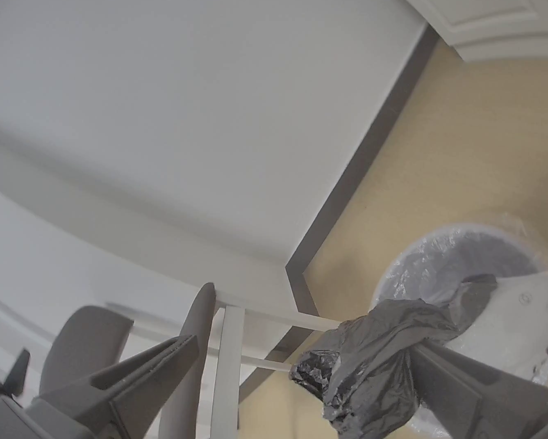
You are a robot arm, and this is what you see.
distance from camera to the surface at x=433, y=74 (millimetres) = 594
closer to camera (the surface at x=377, y=163 vs the surface at x=269, y=49) = surface at x=269, y=49
the surface at x=269, y=49 → the surface at x=458, y=98 length (millimetres) = 622
